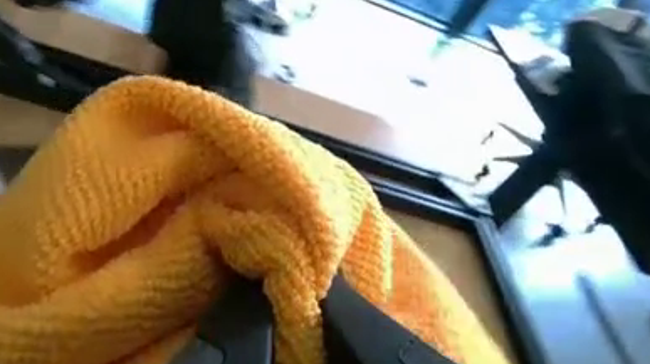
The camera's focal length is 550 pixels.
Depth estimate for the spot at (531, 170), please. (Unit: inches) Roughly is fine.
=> 49 in
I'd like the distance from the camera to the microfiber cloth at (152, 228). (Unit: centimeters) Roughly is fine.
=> 9 cm
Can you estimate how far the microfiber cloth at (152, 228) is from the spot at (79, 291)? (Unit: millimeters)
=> 16 mm
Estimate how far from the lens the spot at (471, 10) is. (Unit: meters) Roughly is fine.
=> 3.51 m
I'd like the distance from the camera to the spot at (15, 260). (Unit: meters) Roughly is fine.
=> 0.09 m
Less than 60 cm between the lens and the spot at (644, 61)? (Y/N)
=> N
